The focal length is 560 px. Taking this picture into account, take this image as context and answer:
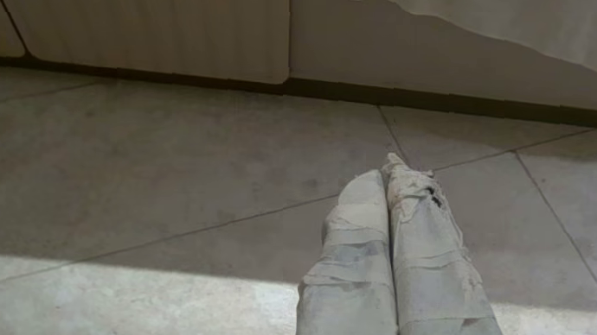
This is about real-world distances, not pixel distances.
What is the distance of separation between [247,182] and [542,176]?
49.8 centimetres

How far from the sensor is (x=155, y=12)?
0.868 meters

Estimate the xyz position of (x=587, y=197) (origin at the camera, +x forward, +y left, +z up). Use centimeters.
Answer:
(89.7, -48.5, -5.0)

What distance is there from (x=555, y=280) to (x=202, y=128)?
61.7 centimetres

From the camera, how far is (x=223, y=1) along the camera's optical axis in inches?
32.78

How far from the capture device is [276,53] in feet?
2.974

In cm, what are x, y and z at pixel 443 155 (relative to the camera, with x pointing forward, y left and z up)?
(94.2, -24.8, 1.9)

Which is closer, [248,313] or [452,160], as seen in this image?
[248,313]

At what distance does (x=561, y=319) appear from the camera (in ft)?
2.518

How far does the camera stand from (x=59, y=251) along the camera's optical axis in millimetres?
816

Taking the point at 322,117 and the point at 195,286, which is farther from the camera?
the point at 322,117

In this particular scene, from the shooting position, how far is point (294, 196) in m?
0.883

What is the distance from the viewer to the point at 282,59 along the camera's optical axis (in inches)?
36.05

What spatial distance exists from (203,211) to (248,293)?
15.4cm

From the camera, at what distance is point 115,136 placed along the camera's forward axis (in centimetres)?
94.9

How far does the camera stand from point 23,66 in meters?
1.036

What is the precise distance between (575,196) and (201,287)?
2.046ft

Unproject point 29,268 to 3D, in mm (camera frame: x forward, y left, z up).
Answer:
(800, 376, -143)

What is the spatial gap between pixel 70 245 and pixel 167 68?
33.2 cm

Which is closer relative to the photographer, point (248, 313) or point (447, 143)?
point (248, 313)

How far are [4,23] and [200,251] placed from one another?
0.476 meters
